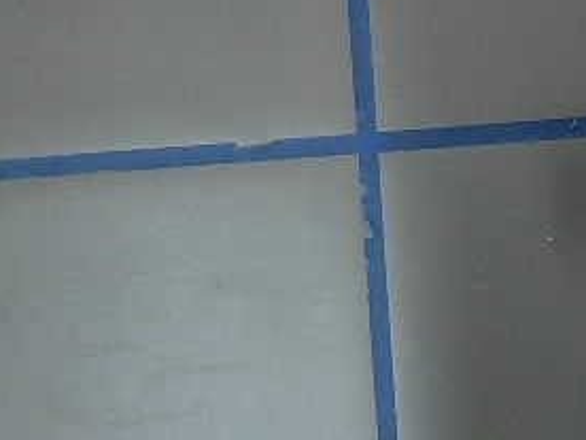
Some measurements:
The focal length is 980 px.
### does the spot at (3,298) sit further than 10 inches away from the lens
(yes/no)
yes

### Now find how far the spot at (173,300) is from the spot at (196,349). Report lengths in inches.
approx. 1.1 inches

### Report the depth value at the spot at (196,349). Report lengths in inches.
approx. 19.7 inches

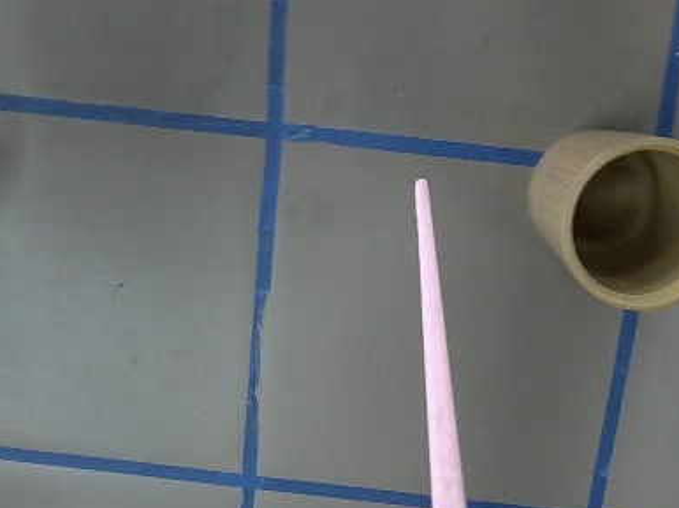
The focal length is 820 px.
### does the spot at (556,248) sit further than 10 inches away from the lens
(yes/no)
yes

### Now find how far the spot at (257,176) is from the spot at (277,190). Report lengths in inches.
approx. 0.6 inches

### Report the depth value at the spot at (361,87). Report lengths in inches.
approx. 19.9 inches

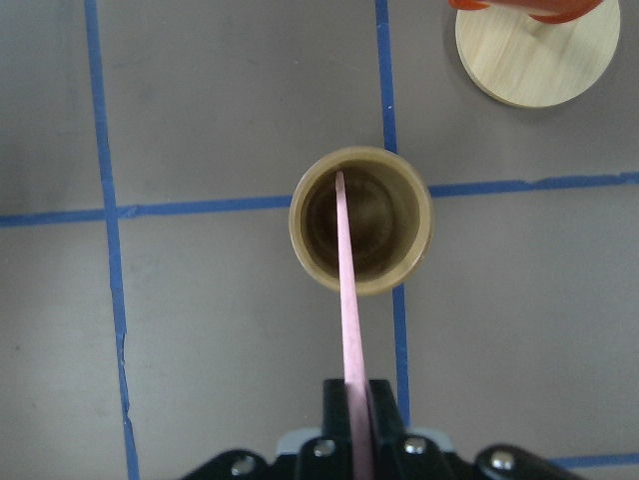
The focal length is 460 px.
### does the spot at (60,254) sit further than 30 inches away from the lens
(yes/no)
no

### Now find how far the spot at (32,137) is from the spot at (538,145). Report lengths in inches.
approx. 16.5 inches

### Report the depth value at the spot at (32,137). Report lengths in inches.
approx. 15.2 inches

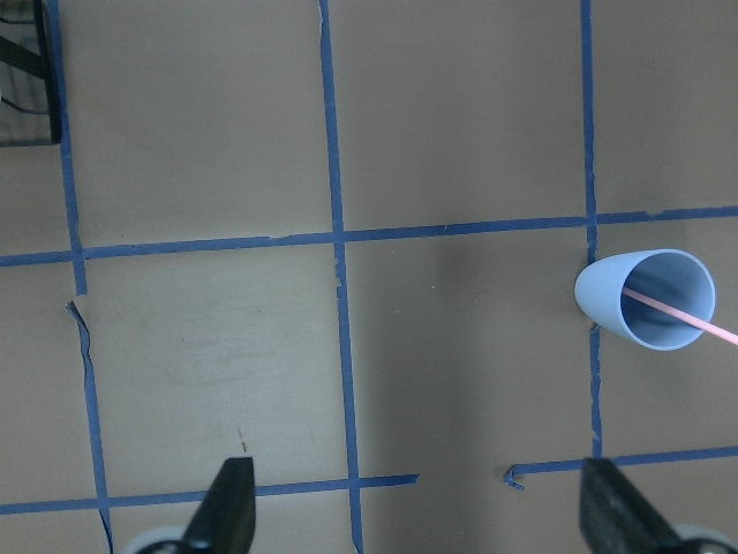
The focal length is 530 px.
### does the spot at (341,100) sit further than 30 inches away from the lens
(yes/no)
no

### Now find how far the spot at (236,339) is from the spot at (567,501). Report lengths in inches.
approx. 14.2 inches

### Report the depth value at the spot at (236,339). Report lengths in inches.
approx. 19.9 inches

